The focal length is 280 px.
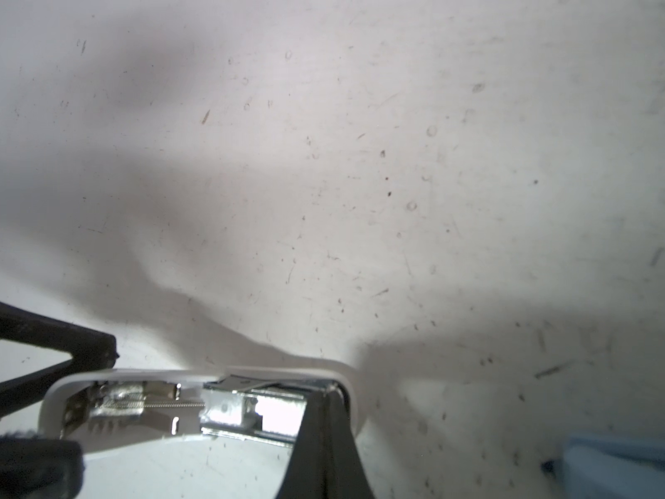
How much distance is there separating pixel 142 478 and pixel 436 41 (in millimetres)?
237

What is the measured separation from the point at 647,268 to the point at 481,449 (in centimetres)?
7.2

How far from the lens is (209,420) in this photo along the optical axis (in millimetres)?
110

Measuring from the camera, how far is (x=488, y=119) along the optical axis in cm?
10.4

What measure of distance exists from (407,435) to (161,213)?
15.9cm

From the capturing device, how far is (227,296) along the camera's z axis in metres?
0.135

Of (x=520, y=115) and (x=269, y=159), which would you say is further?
(x=269, y=159)

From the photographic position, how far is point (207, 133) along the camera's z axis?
15.2 cm

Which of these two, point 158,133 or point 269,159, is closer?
point 269,159

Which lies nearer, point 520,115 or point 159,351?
point 520,115

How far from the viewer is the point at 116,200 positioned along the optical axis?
174mm

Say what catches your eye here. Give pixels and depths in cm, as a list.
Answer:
- shiny bare-metal magazine (228, 410): 10.8 cm

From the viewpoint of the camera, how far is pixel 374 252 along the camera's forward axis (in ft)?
0.370

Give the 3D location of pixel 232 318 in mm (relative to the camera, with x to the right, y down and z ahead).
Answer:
(-48, 31, 133)

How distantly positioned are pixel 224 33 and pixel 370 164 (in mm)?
121

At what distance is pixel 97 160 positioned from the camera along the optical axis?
0.611 ft

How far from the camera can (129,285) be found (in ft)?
0.525

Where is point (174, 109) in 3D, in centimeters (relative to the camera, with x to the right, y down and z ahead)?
(-9.5, -7.9, 16.4)
